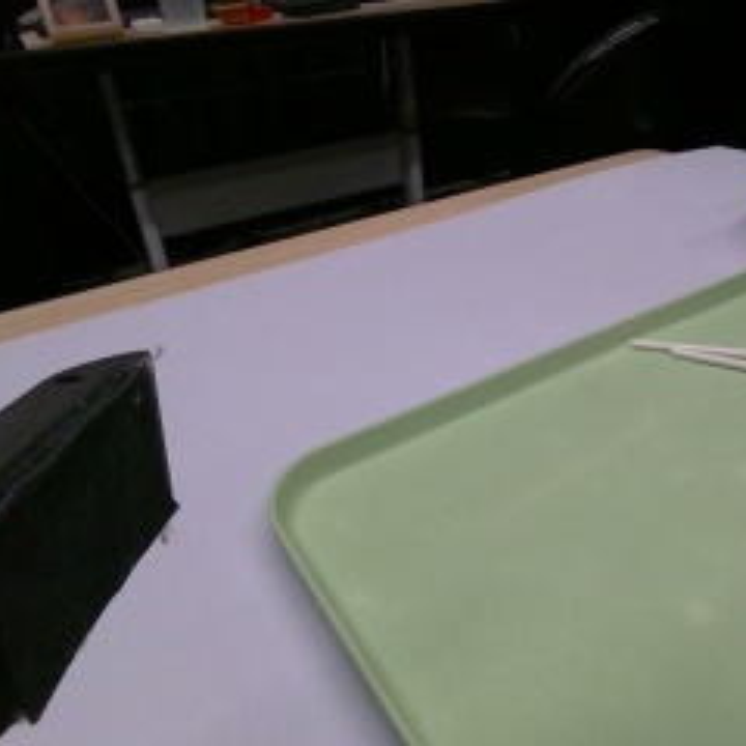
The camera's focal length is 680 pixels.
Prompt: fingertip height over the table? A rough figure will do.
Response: around 0.13 metres

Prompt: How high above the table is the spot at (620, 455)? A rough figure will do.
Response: around 0.00 metres

